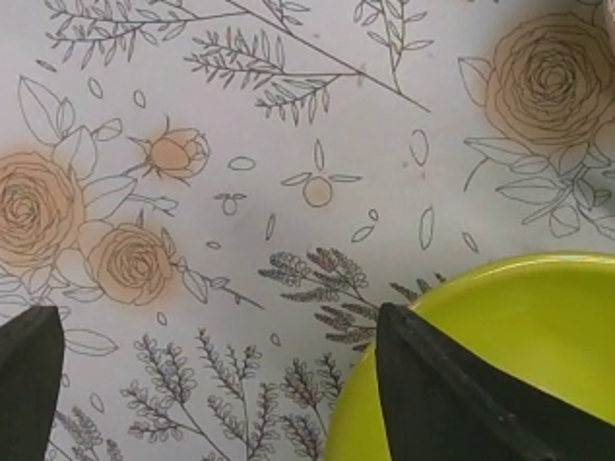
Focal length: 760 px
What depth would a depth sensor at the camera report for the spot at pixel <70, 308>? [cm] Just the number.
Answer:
25
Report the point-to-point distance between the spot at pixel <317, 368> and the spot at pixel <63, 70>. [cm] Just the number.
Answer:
13
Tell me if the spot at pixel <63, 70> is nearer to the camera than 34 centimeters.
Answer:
yes
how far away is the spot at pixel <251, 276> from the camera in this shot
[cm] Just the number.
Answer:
24
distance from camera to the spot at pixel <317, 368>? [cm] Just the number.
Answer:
24
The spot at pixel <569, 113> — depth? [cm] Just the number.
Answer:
23
